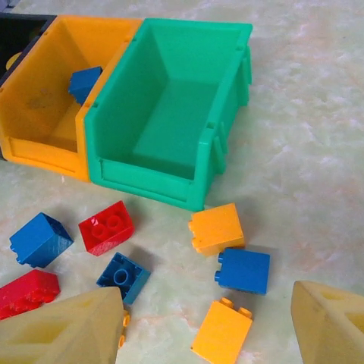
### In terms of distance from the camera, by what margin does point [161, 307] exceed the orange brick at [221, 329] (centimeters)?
by 4.9 cm

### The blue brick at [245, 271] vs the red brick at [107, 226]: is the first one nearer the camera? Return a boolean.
True

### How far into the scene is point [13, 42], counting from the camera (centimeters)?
Looks like 43.0 cm.

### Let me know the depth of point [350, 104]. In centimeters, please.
Point [350, 104] sits about 30.1 cm away.

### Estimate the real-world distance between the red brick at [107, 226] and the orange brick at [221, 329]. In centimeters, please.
They're about 14.2 cm apart.

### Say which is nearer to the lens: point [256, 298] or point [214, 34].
It looks like point [256, 298] is nearer.

